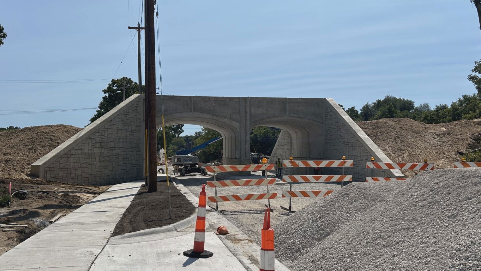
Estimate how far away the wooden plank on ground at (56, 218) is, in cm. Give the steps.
Opposite edges: (49, 222), (62, 213)
Actual size ≈ 43.1 cm
Size in the image = √((62 - 49)² + (222 - 213)²) = 16 px
Focal length ≈ 380 px
Depth = focal length × actual size / size in the image = 380 × 43.1 / 16 = 1023.6 cm
